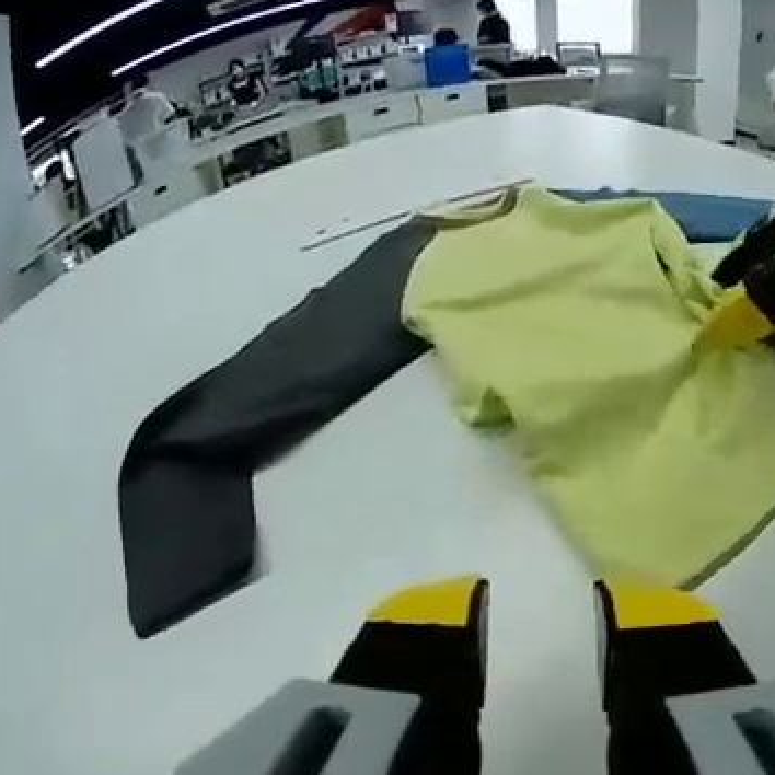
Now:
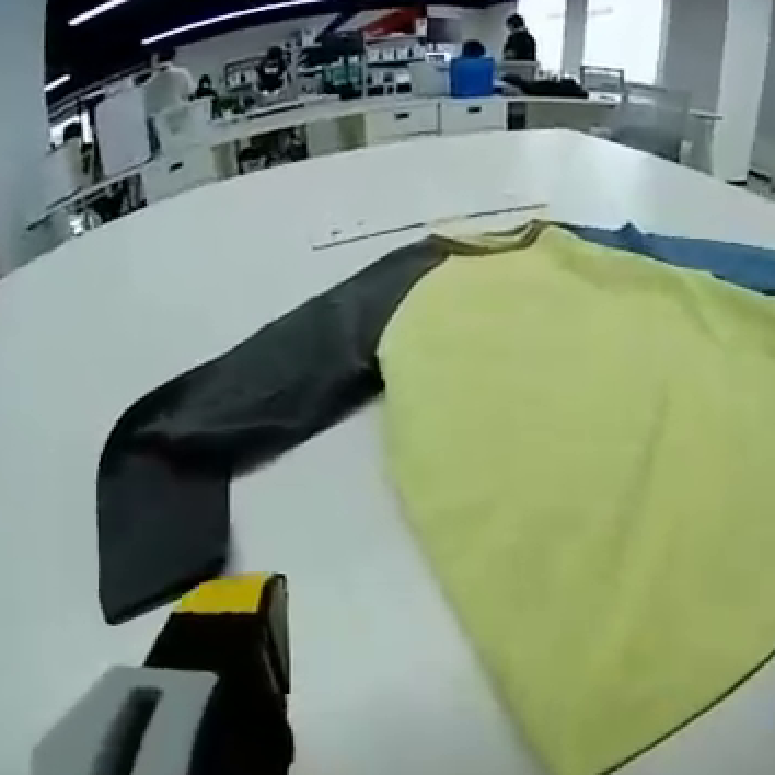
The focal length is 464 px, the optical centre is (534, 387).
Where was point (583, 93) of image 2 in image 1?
[561, 69]
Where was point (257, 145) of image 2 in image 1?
[240, 158]
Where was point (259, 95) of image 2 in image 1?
[237, 109]
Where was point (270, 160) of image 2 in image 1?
[254, 171]
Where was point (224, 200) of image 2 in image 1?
[212, 214]
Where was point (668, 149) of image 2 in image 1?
[652, 115]
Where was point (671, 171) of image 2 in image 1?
[656, 135]
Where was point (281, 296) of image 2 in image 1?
[275, 298]
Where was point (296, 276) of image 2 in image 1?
[289, 277]
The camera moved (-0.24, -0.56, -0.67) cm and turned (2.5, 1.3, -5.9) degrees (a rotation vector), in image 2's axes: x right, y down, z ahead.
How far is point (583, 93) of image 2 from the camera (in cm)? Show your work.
In image 1: (561, 69)
Lens distortion: too large to triangulate
Depth ≈ 241.7 cm
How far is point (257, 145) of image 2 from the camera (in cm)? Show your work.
In image 1: (240, 158)
Lens distortion: too large to triangulate
Depth ≈ 340.9 cm
